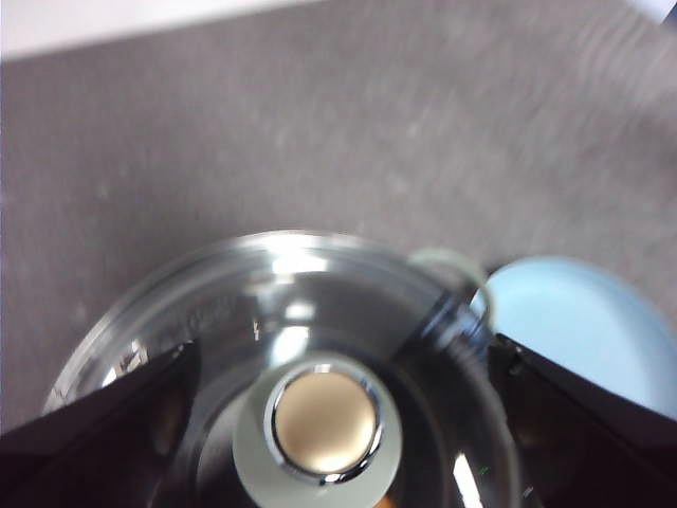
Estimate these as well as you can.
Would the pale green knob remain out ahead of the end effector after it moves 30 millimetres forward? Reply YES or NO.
YES

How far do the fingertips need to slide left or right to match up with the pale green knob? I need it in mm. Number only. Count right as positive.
-10

